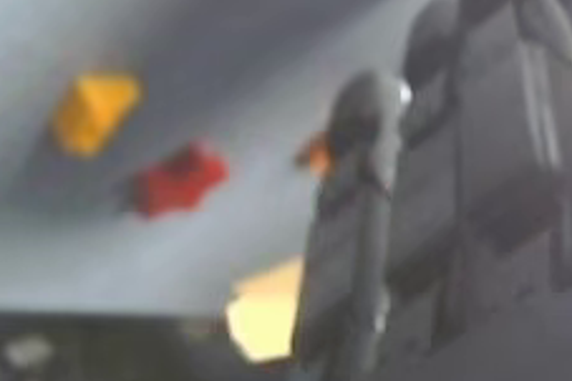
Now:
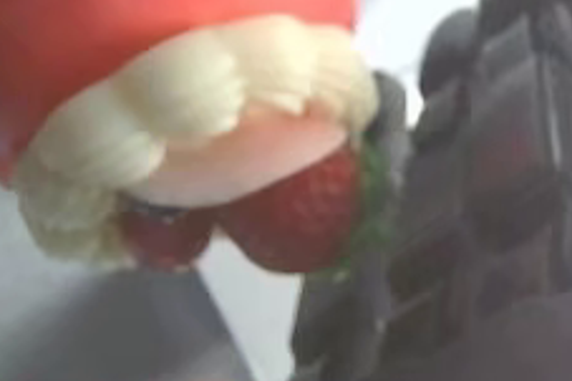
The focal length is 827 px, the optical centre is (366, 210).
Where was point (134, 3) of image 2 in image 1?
out of view
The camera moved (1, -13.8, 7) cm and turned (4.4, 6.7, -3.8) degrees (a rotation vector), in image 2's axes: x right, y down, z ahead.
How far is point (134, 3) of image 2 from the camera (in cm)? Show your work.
Match in image 1: out of view, so can't triangulate
Estimated depth ≈ 10.1 cm
